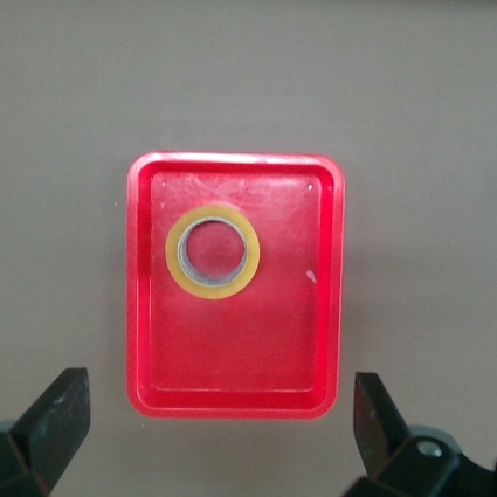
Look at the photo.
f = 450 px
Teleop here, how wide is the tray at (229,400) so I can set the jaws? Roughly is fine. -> 27 cm
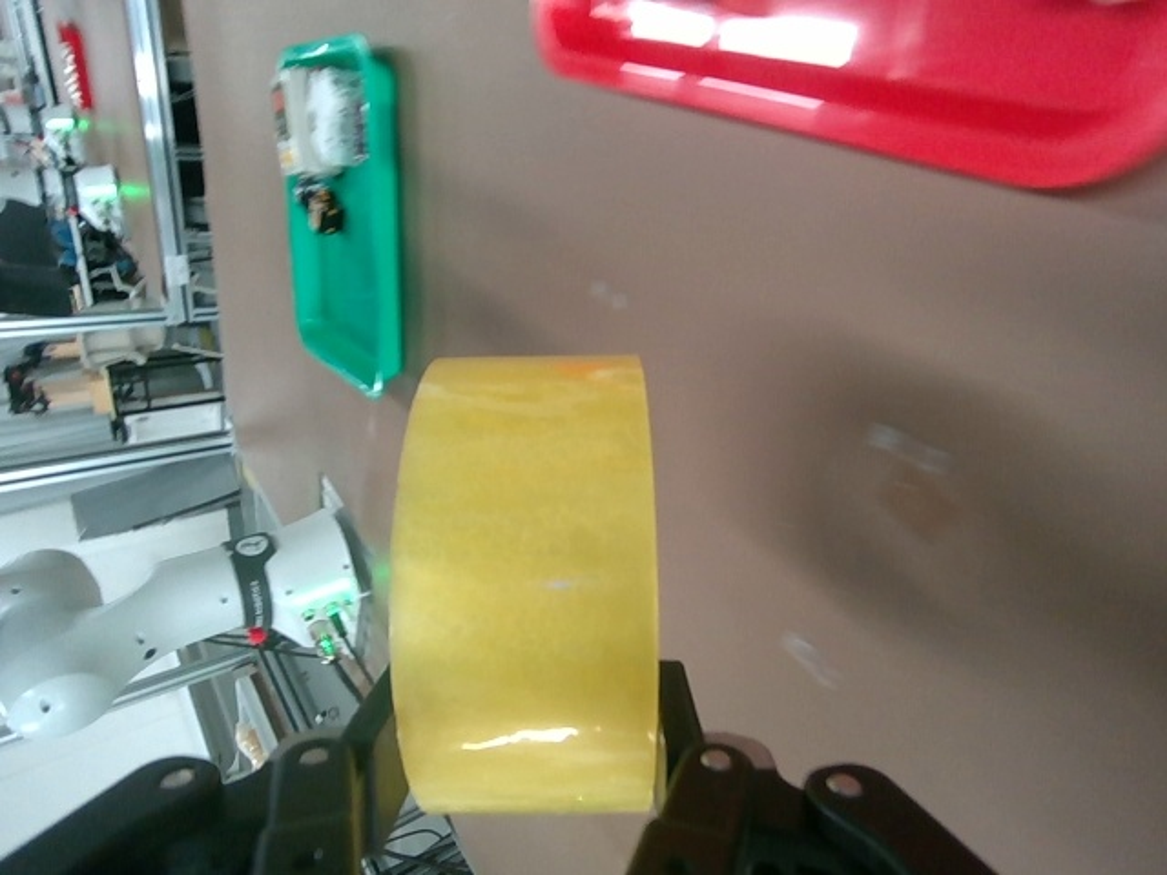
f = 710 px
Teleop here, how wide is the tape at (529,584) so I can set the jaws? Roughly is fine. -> 5 cm
